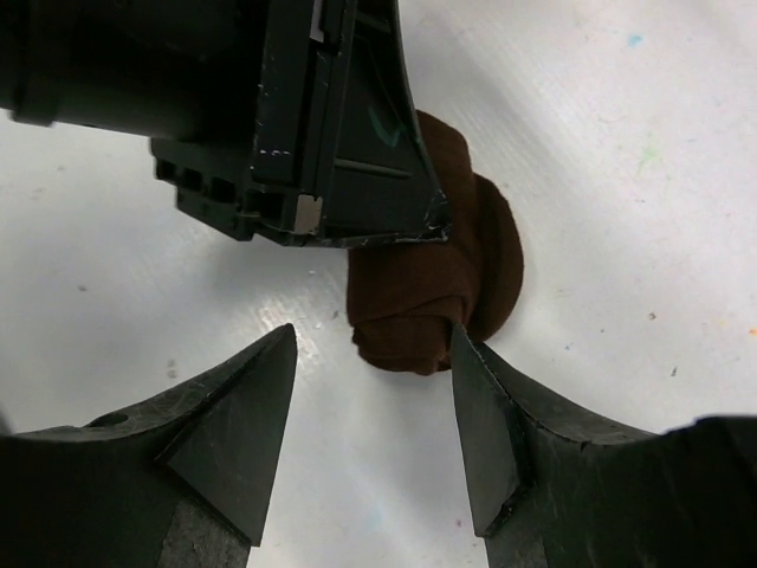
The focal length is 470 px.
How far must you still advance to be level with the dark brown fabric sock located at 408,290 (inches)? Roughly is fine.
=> 1 inch
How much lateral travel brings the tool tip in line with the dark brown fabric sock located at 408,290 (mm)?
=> 13 millimetres right
